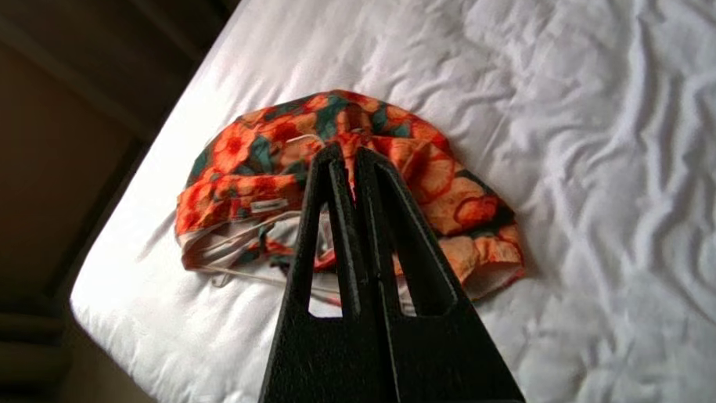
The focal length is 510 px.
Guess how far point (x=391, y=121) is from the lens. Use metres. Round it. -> 0.76 m
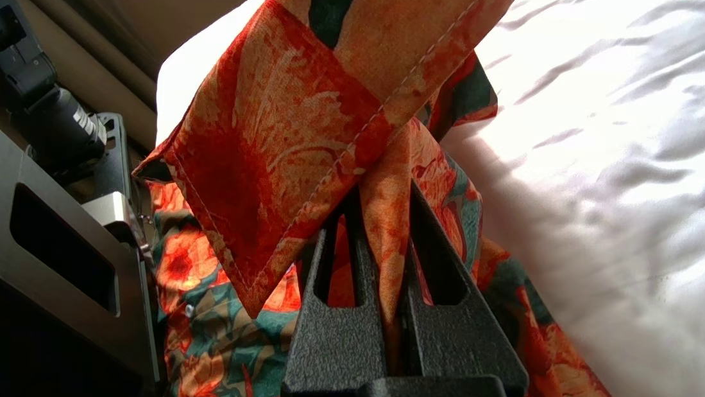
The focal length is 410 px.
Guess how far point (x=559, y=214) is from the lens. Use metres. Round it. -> 0.33 m
